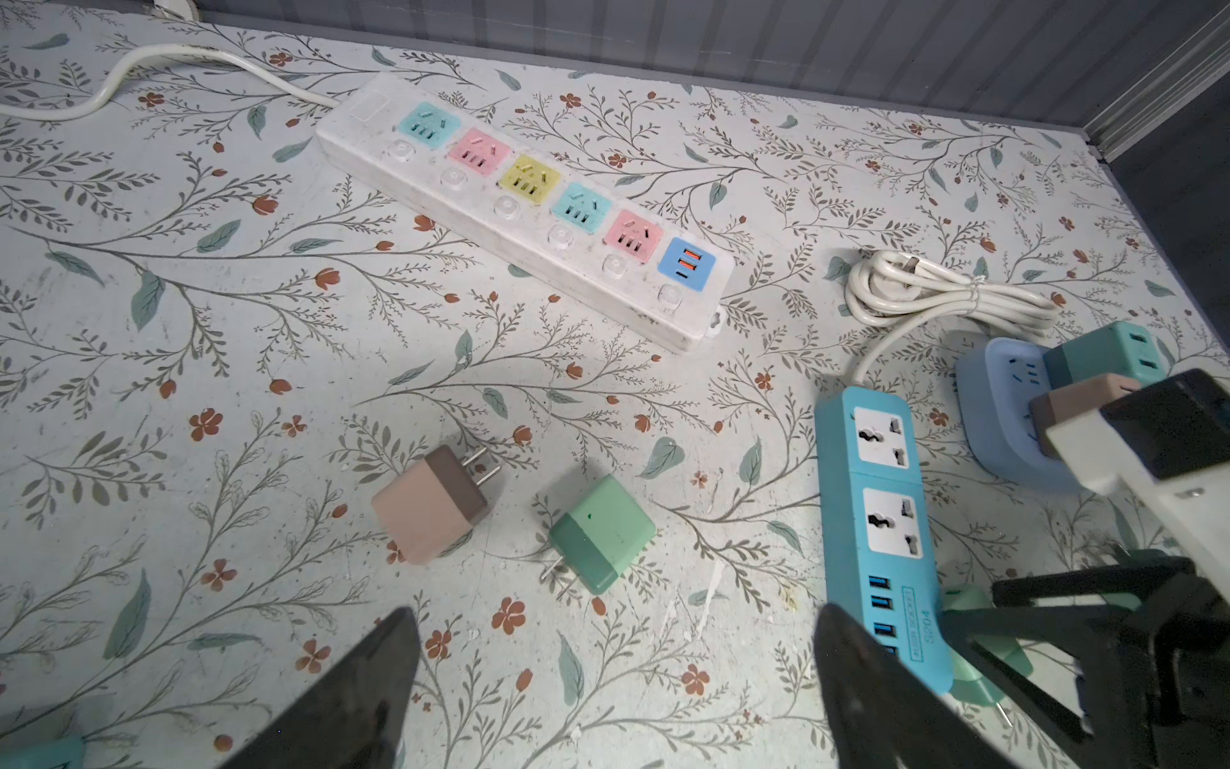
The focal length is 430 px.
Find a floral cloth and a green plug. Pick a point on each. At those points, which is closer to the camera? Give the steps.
Floral cloth: pixel (258, 334), depth ≈ 26.6 cm
Green plug: pixel (608, 530), depth ≈ 22.9 cm
Comparison: 22.9 < 26.6
Answer: green plug
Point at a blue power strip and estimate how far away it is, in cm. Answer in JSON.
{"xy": [881, 578], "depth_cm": 24.0}
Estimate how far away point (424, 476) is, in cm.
22.4
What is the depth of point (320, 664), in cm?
20.9
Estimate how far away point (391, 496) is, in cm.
21.9
